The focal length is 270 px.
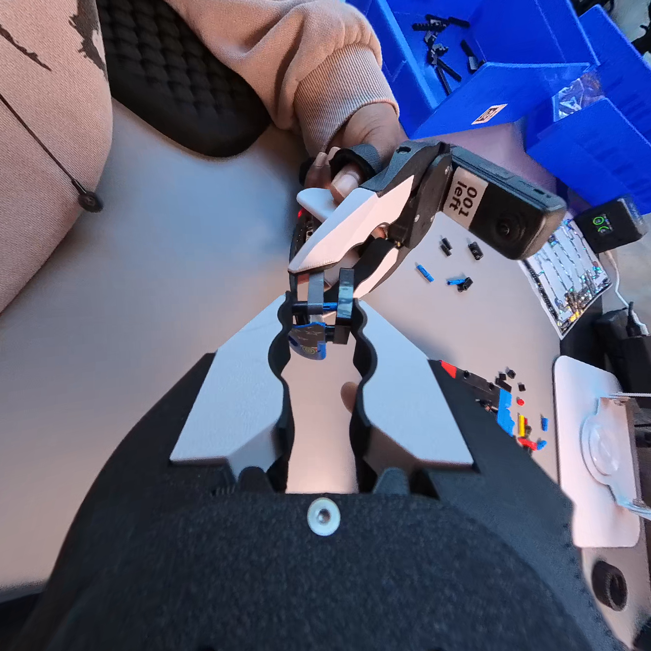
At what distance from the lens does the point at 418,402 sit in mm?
77

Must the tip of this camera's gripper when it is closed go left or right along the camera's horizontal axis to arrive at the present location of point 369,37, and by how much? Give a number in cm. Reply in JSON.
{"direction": "right", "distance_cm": 3.5}

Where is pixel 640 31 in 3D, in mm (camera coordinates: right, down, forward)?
(3204, -2997, 2780)

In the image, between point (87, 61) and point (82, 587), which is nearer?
point (82, 587)

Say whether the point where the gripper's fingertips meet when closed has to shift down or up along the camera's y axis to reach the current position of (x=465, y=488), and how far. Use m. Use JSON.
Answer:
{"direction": "down", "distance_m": 0.049}

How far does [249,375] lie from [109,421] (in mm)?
156

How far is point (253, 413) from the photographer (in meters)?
0.07

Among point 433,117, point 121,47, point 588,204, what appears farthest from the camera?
point 588,204

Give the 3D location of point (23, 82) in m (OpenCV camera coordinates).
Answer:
(-0.150, -0.120, 0.136)

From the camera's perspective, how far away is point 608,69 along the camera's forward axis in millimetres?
472

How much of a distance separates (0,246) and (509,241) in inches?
12.17

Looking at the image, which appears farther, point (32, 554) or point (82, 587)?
point (32, 554)

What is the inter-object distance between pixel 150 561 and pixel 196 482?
0.59 inches

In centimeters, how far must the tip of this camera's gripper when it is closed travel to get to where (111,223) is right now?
17.4

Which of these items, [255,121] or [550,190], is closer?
[255,121]

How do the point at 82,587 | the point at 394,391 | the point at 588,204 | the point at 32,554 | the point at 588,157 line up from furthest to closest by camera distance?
the point at 588,204 → the point at 588,157 → the point at 32,554 → the point at 394,391 → the point at 82,587

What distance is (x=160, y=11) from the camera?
0.738 feet

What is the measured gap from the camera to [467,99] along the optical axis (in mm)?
300

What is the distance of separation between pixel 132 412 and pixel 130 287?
87 mm

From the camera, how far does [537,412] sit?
0.34 metres

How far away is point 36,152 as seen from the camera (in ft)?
0.49

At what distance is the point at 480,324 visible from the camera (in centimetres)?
33.2

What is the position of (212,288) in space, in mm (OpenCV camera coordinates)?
(-91, -30, 219)

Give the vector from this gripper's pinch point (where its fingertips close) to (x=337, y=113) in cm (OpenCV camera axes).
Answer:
(1.0, -16.0, 7.2)

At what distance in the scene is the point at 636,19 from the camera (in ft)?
9.32

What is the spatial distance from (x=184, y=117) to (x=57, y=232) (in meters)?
0.13
